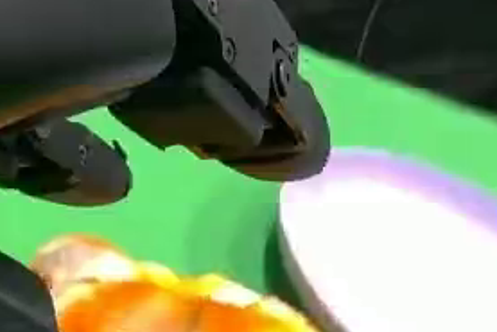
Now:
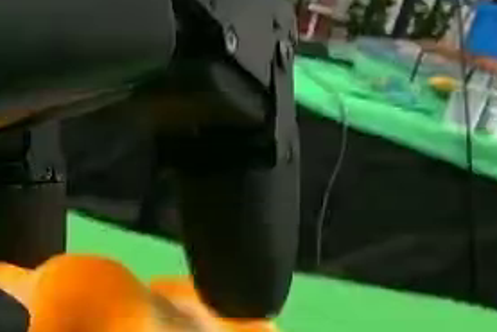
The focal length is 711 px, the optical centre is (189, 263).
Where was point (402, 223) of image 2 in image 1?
[445, 45]
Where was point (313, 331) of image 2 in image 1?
[385, 129]
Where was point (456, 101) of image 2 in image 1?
out of view
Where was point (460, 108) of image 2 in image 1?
out of view
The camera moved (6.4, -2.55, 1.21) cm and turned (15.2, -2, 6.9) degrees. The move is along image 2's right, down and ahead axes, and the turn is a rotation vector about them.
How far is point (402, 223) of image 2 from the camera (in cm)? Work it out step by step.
Match in image 1: (445, 45)
Lens distortion: small
Without the rotation = (445, 45) rotated by (-15.2, 2, -6.9) degrees = (444, 209)
Disparity in x = 444 − 402 = 42 px
Pixels from centre = 444 − 189 = 255 px
Depth = (focal length × move right − pixels from centre × move ahead) / disparity = (711 × 6.4 − 255 × 1.21) / 42 = (4550.4 − 308.55) / 42 = 4241.85 / 42 = 101.0 cm
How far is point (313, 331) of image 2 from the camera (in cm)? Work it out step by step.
Match in image 1: (385, 129)
Lens distortion: small
Without the rotation = (385, 129) rotated by (-15.2, 2, -6.9) degrees = (402, 295)
Disparity in x = 402 − 313 = 89 px
Pixels from centre = 402 − 189 = 213 px
Depth = (focal length × move right − pixels from centre × move ahead) / disparity = (711 × 6.4 − 213 × 1.21) / 89 = (4550.4 − 257.73) / 89 = 4292.67 / 89 = 48.2 cm
